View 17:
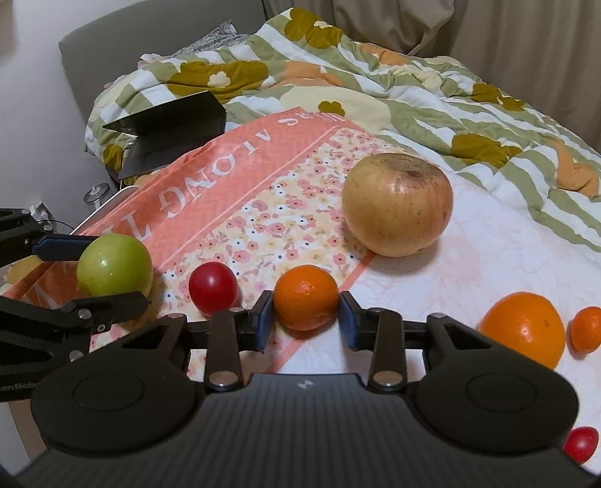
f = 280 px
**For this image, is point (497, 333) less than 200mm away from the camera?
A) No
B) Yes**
B) Yes

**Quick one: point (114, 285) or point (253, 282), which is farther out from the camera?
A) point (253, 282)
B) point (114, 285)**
A) point (253, 282)

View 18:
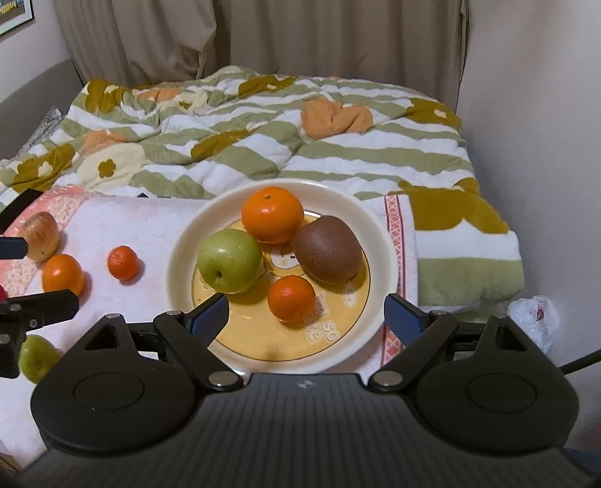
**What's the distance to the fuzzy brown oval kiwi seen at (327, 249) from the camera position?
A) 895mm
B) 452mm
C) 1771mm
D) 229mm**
D) 229mm

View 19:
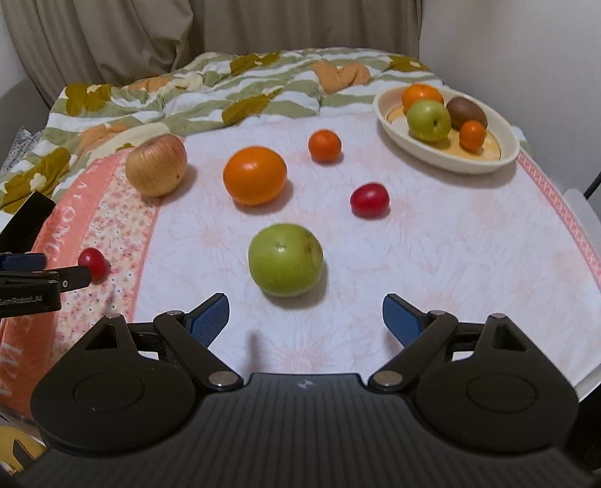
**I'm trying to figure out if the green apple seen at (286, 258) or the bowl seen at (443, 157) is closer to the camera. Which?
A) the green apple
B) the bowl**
A) the green apple

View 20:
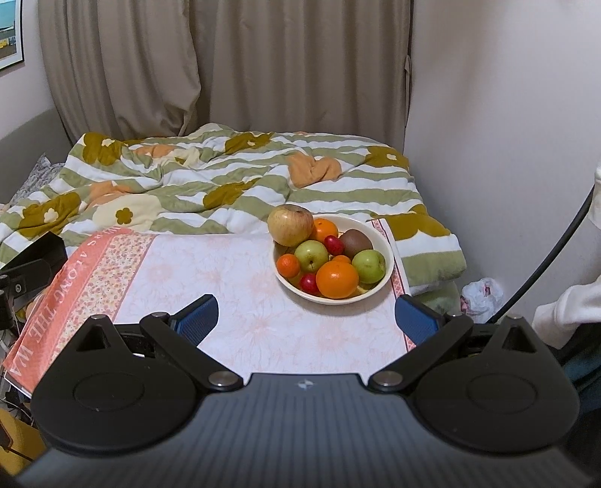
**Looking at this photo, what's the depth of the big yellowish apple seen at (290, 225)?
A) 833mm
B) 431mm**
B) 431mm

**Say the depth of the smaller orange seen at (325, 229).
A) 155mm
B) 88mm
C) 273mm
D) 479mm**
D) 479mm

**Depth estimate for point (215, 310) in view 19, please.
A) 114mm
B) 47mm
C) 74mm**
A) 114mm

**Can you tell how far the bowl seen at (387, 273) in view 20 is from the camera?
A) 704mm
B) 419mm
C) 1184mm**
B) 419mm

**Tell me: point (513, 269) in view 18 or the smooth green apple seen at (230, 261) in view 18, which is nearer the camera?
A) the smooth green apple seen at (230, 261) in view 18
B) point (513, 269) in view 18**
A) the smooth green apple seen at (230, 261) in view 18

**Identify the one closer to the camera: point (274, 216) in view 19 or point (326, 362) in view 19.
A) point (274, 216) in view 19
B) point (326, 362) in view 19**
B) point (326, 362) in view 19

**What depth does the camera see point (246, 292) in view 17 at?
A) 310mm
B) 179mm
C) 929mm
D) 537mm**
B) 179mm

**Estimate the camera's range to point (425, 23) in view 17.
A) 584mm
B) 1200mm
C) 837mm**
C) 837mm

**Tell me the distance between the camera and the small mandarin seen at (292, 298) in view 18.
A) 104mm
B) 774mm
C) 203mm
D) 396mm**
C) 203mm

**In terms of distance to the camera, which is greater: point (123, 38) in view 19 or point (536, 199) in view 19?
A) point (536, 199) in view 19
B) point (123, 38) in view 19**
B) point (123, 38) in view 19

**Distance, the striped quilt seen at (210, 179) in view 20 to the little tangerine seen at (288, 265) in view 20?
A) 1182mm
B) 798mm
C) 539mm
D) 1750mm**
B) 798mm

